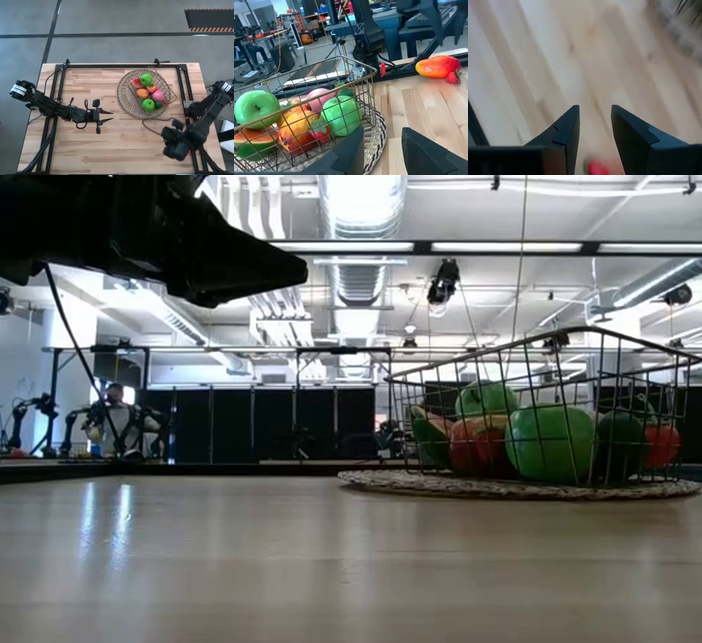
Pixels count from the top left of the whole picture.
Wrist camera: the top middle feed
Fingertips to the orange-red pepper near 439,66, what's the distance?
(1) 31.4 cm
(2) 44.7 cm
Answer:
(2) 44.7 cm
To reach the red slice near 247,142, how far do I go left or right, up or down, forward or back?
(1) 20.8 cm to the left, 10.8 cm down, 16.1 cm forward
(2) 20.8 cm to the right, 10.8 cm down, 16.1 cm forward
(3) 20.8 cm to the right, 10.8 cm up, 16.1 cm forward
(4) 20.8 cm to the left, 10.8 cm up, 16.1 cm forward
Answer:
(1) 20.8 cm to the left, 10.8 cm down, 16.1 cm forward
